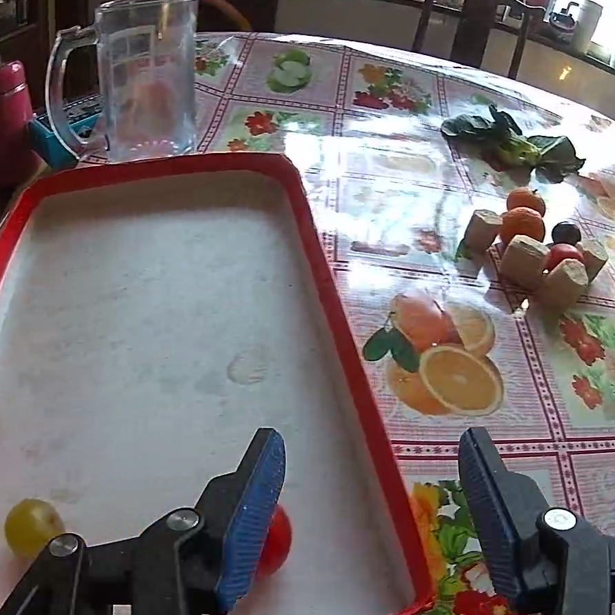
Prompt: If a hand at the photo's centre reaches for the orange at column 462, row 381, does it go left or right?
Response: right

Prompt: Hit the orange at column 462, row 381 sideways toward the farthest side edge of the frame. Which way is that, left or right?
Response: left

Prompt: To move the red-rimmed white tray at column 152, row 313 off the picture by the shortest route, should it be slid right or left?
Response: left

Prompt: Laying a cloth over one half of the frame, left or right, which half leaves the part of the red-rimmed white tray at column 152, row 313 uncovered?
Response: right

